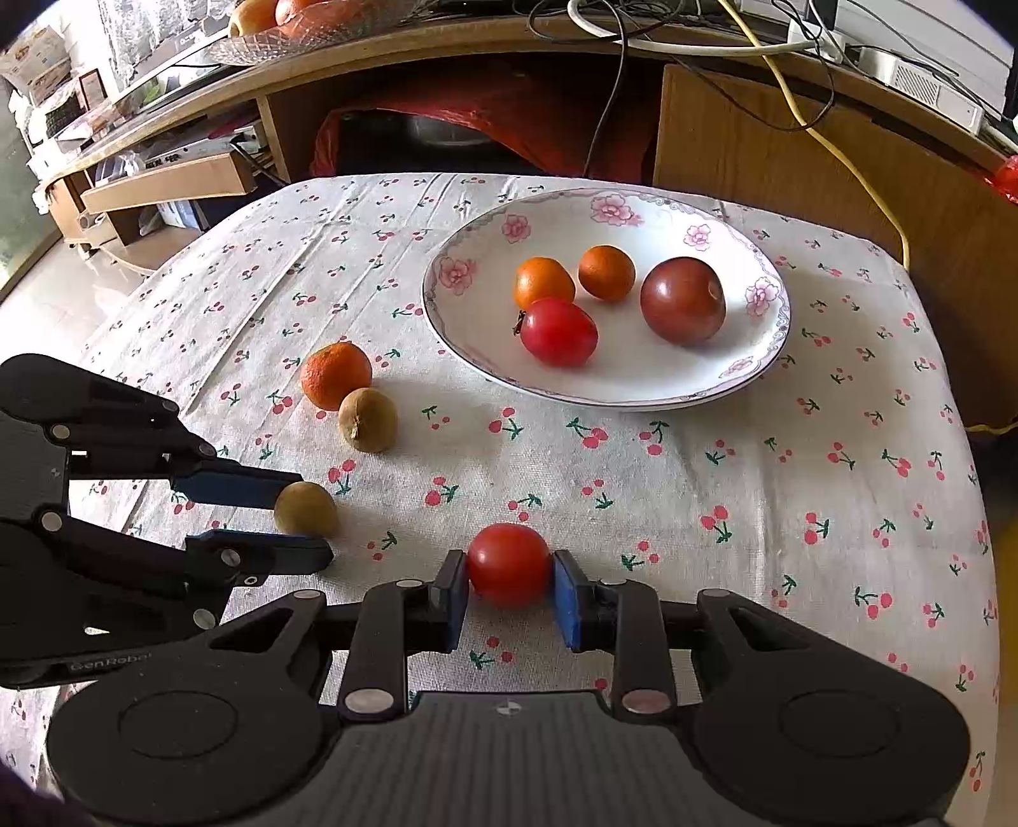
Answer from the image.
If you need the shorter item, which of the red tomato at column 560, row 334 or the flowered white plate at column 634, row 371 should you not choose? the flowered white plate
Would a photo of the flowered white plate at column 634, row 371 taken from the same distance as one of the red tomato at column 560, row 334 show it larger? yes
